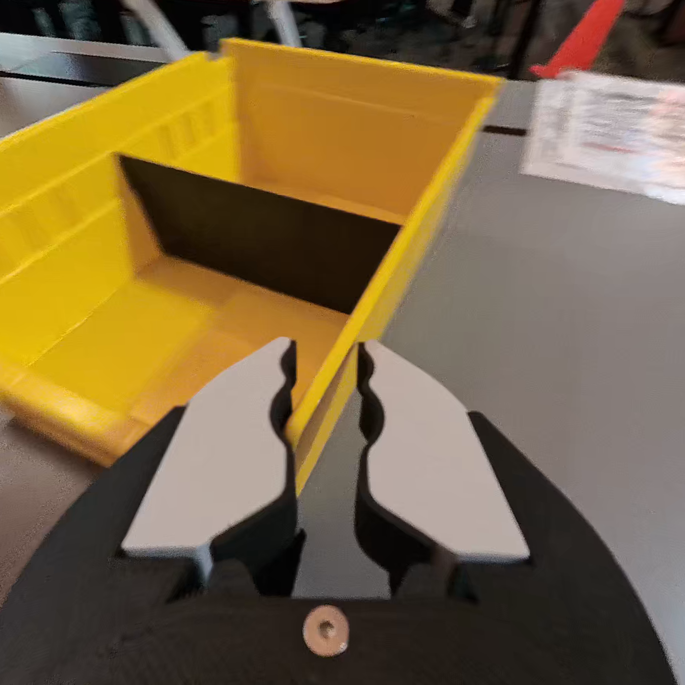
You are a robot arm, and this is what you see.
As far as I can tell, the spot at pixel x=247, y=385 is 102 mm from the camera.
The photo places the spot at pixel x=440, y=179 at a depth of 186 mm.
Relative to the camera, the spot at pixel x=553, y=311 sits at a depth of 273 mm.
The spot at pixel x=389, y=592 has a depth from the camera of 160 mm.
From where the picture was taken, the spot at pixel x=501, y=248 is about 317 mm away.
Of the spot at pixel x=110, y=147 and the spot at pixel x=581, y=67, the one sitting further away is the spot at pixel x=581, y=67.
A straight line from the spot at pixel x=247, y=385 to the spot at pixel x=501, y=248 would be 277 mm long.
